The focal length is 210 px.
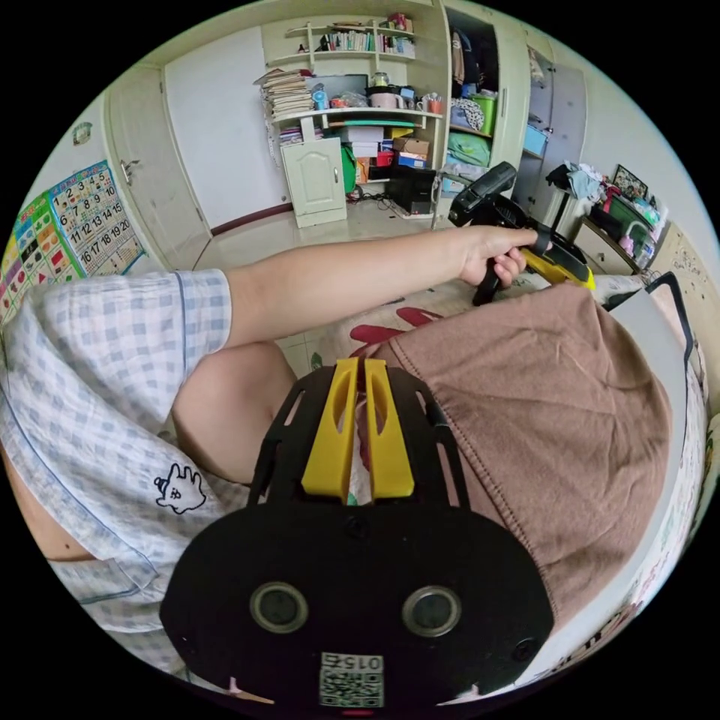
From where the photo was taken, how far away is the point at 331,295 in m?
0.20

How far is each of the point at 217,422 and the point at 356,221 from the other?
194.5 cm

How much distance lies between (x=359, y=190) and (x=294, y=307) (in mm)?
2402

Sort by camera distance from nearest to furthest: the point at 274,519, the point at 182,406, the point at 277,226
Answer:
the point at 274,519 → the point at 182,406 → the point at 277,226

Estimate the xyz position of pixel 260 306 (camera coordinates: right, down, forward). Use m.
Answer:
(-0.097, -0.057, 0.185)

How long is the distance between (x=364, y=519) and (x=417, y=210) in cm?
216.5

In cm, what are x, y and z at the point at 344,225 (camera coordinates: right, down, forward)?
(-15.1, -119.6, 157.6)

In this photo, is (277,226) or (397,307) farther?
(277,226)

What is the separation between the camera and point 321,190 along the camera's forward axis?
52.45 inches

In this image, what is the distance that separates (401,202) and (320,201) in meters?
0.78

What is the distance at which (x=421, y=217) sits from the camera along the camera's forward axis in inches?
64.90

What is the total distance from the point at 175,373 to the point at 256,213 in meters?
2.52

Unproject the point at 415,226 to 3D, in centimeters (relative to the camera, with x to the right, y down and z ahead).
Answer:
(45.7, -117.8, 154.1)

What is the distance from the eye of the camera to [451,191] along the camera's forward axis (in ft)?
5.08

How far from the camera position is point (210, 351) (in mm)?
176

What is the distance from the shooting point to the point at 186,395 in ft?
0.54

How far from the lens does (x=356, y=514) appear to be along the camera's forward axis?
48 mm

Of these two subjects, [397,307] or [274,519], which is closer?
[274,519]

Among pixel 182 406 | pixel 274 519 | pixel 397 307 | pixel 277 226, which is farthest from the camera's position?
pixel 277 226

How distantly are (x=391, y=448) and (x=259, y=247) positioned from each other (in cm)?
192.4

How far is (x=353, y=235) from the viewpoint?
1463 mm

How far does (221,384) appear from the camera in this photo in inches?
7.41

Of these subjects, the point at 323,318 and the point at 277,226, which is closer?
the point at 323,318
